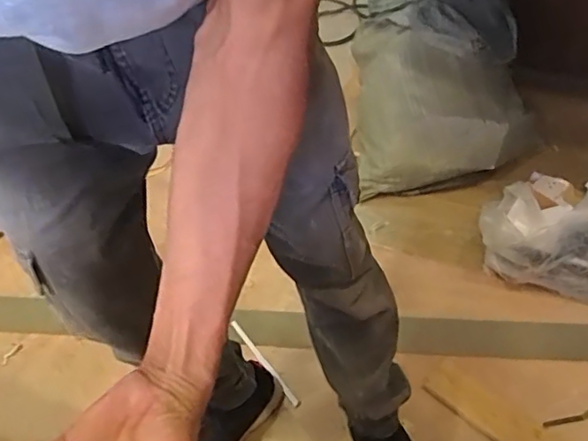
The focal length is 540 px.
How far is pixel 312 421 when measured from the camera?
0.982 meters

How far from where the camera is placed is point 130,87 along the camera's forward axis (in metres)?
0.513

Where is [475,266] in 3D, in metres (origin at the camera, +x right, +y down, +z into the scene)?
(0.415, 0.105, 1.183)

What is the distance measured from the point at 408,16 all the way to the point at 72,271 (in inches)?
43.81

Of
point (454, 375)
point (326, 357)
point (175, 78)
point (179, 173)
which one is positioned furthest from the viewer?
point (454, 375)

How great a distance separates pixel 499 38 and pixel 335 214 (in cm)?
108.8

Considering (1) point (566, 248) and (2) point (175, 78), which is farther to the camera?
(1) point (566, 248)

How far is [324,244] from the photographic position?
0.633 m

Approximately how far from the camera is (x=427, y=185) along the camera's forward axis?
136.0cm

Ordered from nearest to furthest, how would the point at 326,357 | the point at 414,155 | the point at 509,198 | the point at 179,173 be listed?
the point at 179,173 → the point at 326,357 → the point at 509,198 → the point at 414,155

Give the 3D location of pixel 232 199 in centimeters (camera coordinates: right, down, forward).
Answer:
(-3.6, -1.3, 36.2)

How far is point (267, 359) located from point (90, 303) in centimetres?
51.8

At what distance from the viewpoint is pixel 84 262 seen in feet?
1.925

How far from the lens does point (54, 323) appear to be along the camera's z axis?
4.539 ft

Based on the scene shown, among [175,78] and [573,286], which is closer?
[175,78]

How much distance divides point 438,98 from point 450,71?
91mm

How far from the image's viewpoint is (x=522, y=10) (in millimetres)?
1730

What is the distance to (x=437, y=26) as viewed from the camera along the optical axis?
1.354 metres

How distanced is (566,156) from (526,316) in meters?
0.820

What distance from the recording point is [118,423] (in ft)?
1.252

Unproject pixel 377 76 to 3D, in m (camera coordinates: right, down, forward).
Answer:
(0.221, -0.368, 1.405)

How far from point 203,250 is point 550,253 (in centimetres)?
89.2
